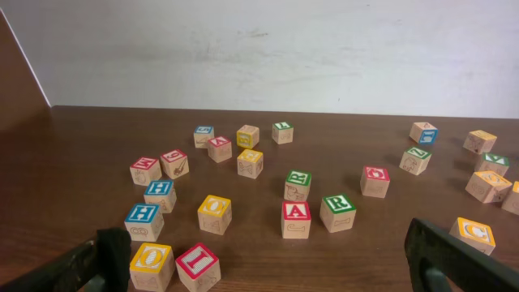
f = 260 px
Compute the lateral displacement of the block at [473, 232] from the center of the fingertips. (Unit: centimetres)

22.6 centimetres right

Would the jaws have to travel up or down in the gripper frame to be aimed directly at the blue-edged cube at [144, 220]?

down

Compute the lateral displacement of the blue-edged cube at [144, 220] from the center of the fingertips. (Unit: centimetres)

12.5 centimetres left

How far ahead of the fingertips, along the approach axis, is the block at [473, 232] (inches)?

5.4 inches

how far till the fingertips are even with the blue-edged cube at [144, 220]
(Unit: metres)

0.150 metres

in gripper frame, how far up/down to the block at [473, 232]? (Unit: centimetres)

13.1 centimetres down

